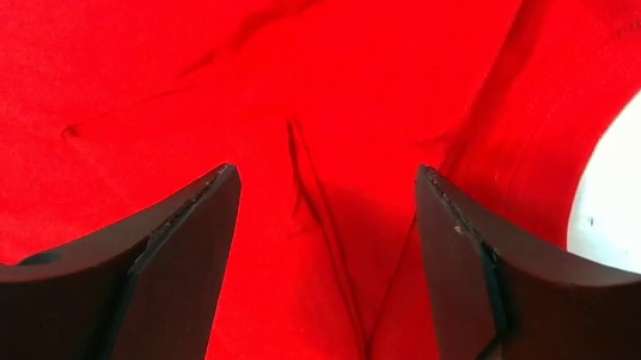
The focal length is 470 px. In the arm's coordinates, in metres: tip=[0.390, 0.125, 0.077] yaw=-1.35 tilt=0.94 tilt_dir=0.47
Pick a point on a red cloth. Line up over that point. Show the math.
Red cloth: at (150, 46)
Where the gripper would land: (374, 165)
Error right in the image ≈ -0.117 m
Error up in the image ≈ 0.057 m
Image right, in the arm's axes = (cos(yaw), sin(yaw)) = (cos(-1.35), sin(-1.35)) = (0.219, -0.976)
Image up, in the arm's axes = (-sin(yaw), cos(yaw)) = (0.976, 0.219)
Move = error right * image right + error up * image up = -0.117 * (0.219, -0.976) + 0.057 * (0.976, 0.219) = (0.030, 0.127) m
New position = tip + move = (0.390, 0.125) + (0.030, 0.127) = (0.420, 0.252) m
Distance to move = sqrt(0.030^2 + 0.127^2) = 0.130 m
Lined up already (within 0.02 m)? 0.130 >= 0.02, so no
